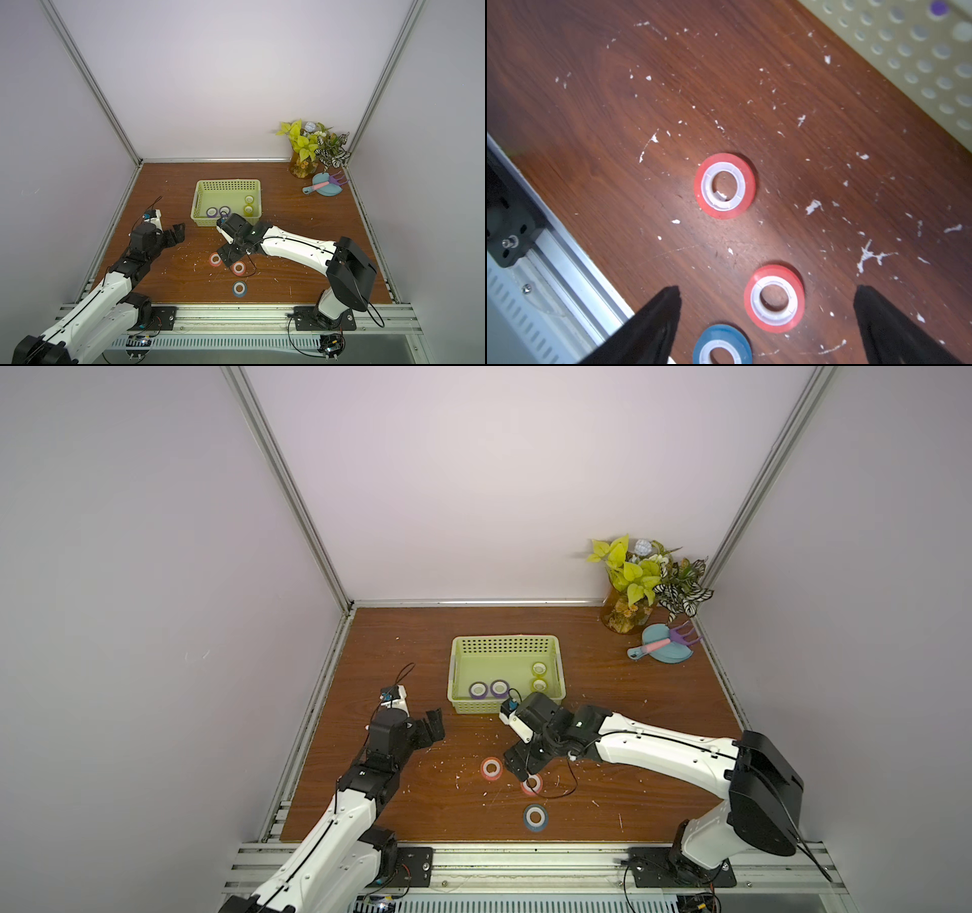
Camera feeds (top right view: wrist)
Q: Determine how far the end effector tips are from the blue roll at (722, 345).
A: 12.6 centimetres
